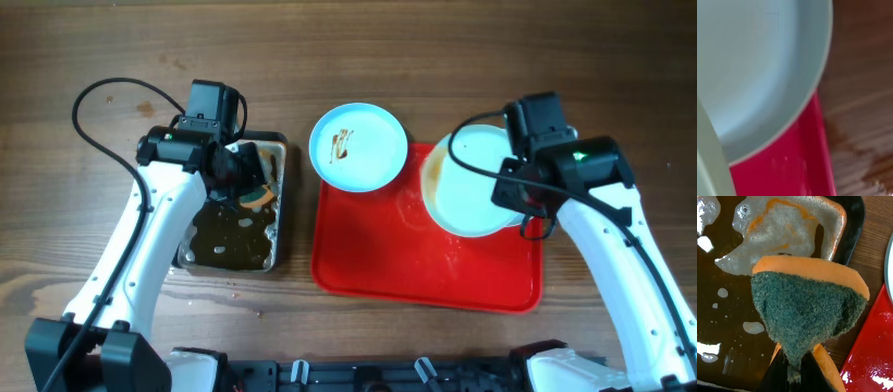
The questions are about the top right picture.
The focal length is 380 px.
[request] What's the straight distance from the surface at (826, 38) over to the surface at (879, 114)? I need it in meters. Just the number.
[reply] 0.081
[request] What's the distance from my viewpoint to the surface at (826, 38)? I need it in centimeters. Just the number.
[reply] 23.8
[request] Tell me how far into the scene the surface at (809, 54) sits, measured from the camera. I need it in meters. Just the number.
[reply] 0.245
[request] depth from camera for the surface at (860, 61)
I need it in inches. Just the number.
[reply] 11.1
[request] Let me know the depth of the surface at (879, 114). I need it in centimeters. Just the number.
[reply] 28.9
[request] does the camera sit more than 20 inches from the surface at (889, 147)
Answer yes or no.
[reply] No
